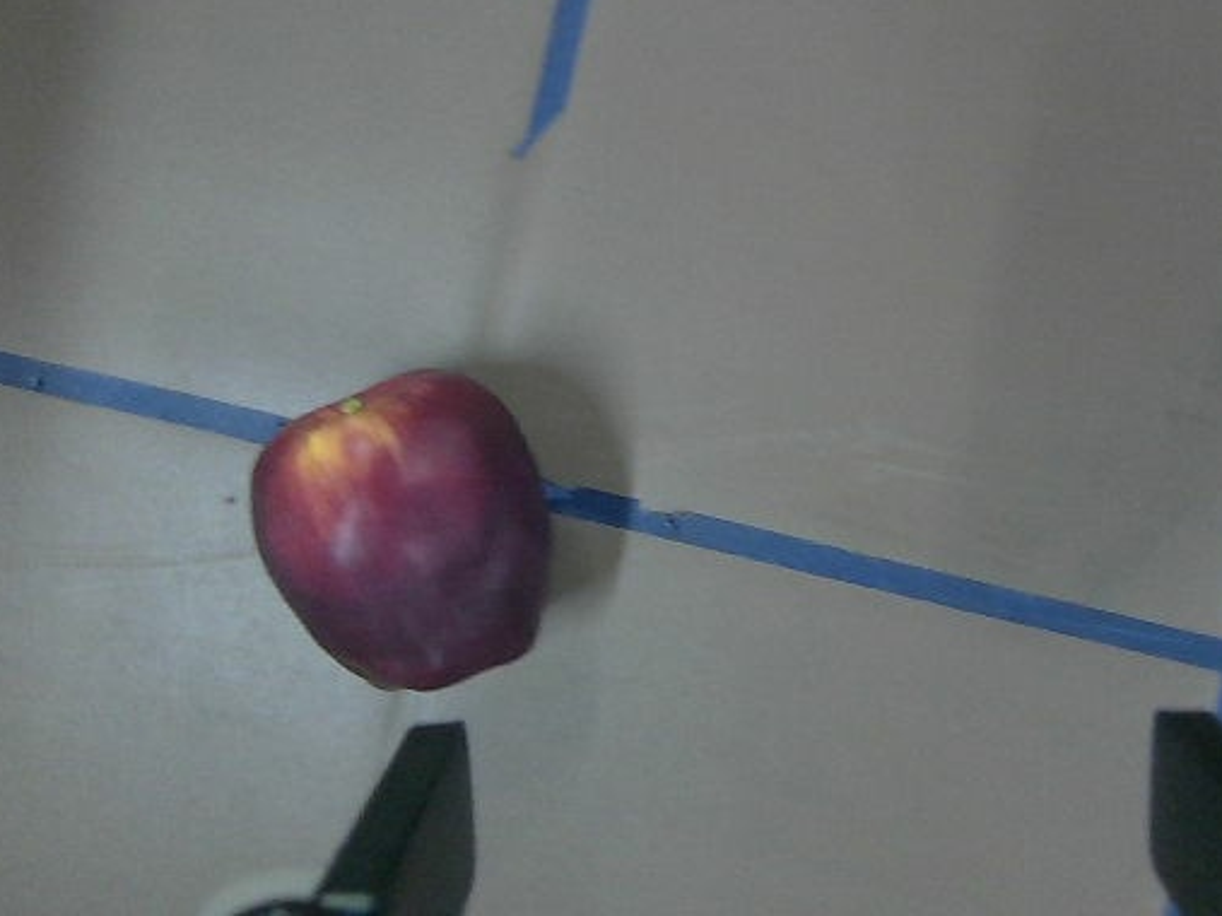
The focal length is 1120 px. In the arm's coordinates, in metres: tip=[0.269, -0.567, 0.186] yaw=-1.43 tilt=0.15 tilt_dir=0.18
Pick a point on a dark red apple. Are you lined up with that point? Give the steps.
Dark red apple: at (396, 500)
Spot straight below the gripper: (770, 558)
Error right in the image: about -0.095 m
Error up in the image: about 0.025 m
Image right, in the arm's axes = (cos(yaw), sin(yaw)) = (cos(-1.43), sin(-1.43)) = (0.140, -0.990)
Image up, in the arm's axes = (-sin(yaw), cos(yaw)) = (0.990, 0.140)
Move = error right * image right + error up * image up = -0.095 * (0.140, -0.990) + 0.025 * (0.990, 0.140) = (0.011, 0.098) m
Goal = tip + move = (0.269, -0.567) + (0.011, 0.098) = (0.280, -0.469) m
Distance to move = sqrt(0.011^2 + 0.098^2) = 0.099 m
Lined up (within 0.02 m)? 0.099 >= 0.02, so no
